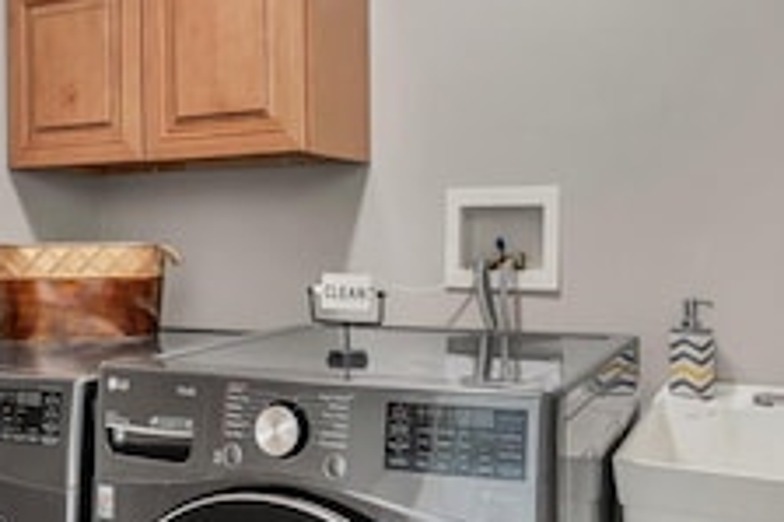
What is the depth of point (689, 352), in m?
1.784
